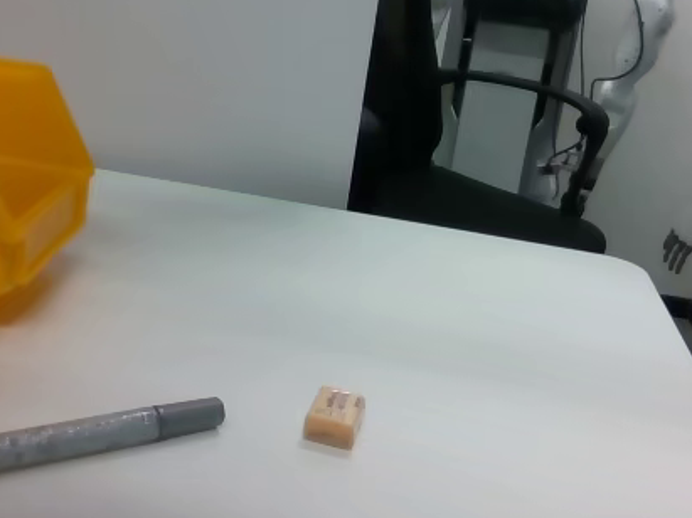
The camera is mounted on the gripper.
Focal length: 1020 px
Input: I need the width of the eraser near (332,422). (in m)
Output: approximately 0.023 m
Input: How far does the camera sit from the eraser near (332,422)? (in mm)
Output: approximately 453 mm
